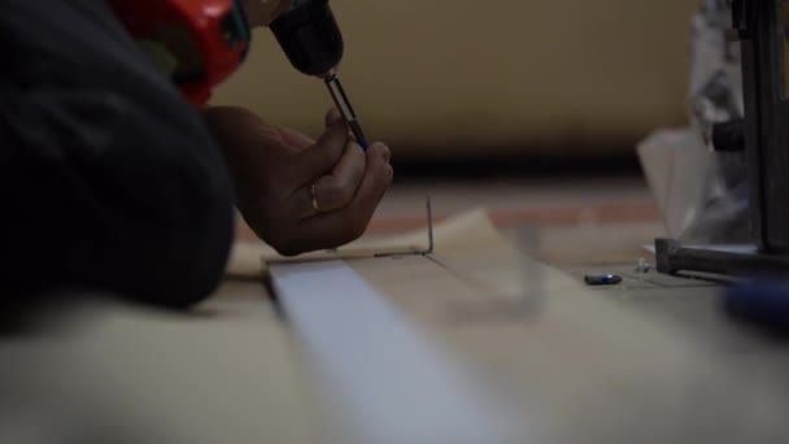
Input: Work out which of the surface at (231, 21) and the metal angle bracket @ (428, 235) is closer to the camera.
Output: The surface at (231, 21).
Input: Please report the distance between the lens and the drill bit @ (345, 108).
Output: 86.1 cm.
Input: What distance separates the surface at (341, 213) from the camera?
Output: 82.9 cm.
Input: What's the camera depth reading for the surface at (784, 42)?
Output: 79.1 cm.
